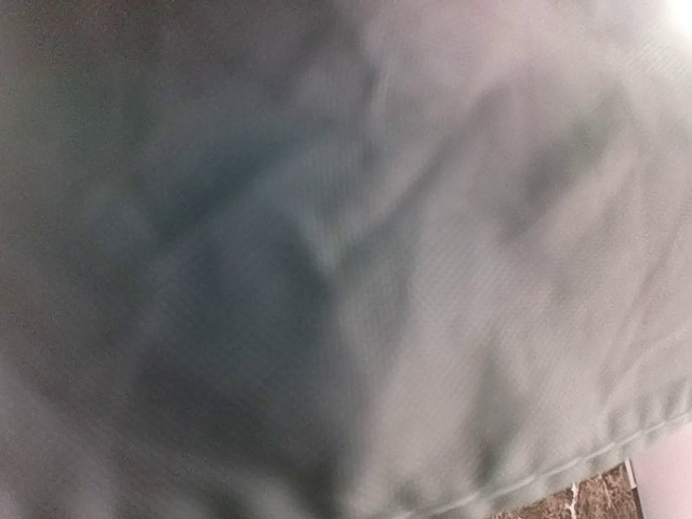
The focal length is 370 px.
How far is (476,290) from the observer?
11.4 cm

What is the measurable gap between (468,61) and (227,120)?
3.56 inches

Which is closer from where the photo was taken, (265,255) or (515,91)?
(265,255)

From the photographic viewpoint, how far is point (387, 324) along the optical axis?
105mm

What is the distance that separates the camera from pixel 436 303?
0.110 meters

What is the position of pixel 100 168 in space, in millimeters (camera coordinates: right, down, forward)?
(-76, -30, 101)

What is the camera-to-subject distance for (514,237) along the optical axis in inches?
4.75

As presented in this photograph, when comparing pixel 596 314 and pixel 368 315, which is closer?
pixel 368 315

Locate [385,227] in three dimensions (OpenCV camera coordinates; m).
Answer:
(0.015, -0.010, 0.108)

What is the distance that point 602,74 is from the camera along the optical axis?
0.133m

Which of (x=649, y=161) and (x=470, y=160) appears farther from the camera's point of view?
(x=649, y=161)

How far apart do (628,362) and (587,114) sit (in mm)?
119

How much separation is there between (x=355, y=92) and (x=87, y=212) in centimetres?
9.4

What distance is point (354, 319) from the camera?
103mm

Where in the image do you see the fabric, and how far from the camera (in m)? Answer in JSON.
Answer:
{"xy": [411, 270], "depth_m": 0.108}

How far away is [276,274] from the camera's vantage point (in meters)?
0.101

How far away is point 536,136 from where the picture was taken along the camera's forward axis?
0.125 m

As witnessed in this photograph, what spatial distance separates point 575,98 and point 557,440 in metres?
0.148
